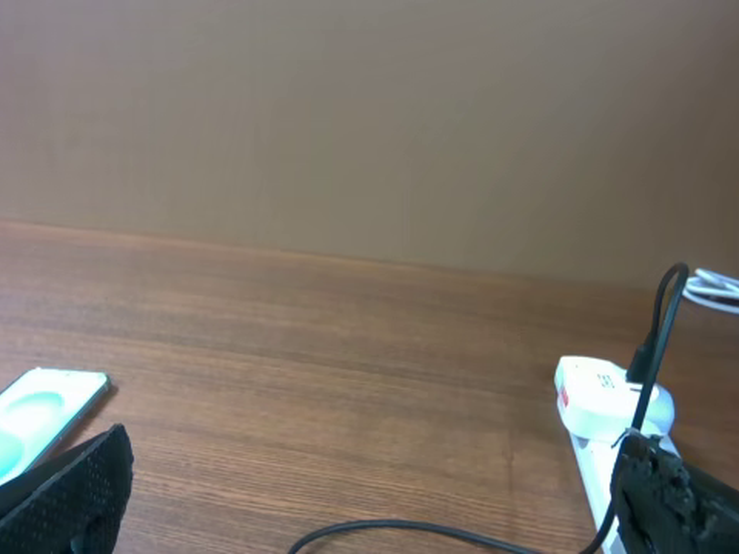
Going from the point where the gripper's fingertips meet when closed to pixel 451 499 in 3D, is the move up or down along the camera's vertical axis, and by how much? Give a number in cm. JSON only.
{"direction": "down", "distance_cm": 10.6}

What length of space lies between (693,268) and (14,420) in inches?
27.37

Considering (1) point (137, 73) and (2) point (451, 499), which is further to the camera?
(1) point (137, 73)

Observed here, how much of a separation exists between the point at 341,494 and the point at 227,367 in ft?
0.534

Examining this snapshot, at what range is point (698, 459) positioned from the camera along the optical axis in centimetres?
35.8

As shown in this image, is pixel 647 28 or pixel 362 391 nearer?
pixel 362 391

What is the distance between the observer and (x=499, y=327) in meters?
0.513

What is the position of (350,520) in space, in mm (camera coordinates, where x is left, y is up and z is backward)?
(11, -145, -296)

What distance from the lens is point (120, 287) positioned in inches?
21.23

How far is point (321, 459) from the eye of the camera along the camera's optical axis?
337mm

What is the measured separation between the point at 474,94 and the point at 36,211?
598 millimetres

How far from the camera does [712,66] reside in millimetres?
504

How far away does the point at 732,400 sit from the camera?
1.389ft

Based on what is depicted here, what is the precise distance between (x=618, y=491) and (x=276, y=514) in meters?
0.249

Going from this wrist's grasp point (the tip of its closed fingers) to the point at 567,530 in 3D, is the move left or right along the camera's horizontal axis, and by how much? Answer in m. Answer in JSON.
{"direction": "right", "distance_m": 0.119}

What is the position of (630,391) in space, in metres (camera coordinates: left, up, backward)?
(-0.175, -0.077, -0.331)

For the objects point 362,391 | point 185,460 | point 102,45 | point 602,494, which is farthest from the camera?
point 102,45

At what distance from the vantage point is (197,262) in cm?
60.7

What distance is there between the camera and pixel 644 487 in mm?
85

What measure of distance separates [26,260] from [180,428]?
37.3 cm

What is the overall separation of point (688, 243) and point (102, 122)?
726 millimetres

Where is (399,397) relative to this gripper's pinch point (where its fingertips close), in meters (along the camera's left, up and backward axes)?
(-0.023, -0.062, -0.306)

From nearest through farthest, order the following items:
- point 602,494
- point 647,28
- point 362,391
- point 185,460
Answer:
point 602,494, point 185,460, point 362,391, point 647,28

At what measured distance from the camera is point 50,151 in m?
0.640

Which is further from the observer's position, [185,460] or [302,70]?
[302,70]

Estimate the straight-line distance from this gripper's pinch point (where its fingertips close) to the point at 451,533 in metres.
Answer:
0.234

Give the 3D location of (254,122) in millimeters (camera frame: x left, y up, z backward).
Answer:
(136, 183, -591)
